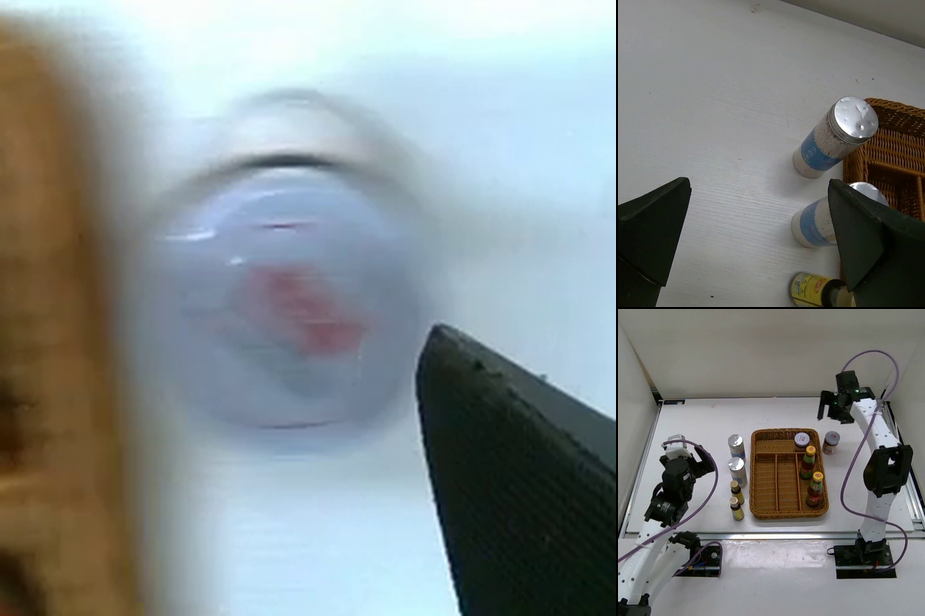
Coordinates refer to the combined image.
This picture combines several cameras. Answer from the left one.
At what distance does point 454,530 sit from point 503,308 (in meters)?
0.19

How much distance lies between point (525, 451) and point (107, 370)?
0.20 meters

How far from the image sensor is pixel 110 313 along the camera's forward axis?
12.17 inches

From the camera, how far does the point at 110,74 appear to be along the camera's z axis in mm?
294

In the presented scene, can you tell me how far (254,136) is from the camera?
301 millimetres

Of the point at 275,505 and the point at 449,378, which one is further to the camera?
the point at 275,505

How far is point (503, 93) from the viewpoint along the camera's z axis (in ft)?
0.98

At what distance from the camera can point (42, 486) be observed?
276 millimetres

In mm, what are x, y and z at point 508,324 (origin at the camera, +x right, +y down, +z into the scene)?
(57, 4, 321)

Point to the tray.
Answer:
[85,239]

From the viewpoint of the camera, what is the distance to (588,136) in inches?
11.88

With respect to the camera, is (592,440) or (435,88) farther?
(435,88)

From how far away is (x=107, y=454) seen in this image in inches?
11.37

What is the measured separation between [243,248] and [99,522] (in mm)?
102

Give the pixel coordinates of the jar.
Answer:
[286,300]

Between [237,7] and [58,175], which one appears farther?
[237,7]

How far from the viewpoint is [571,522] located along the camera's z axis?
10.3 centimetres

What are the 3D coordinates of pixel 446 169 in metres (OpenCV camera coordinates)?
(0.038, -0.039, 0.305)

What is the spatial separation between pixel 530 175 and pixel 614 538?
0.726ft
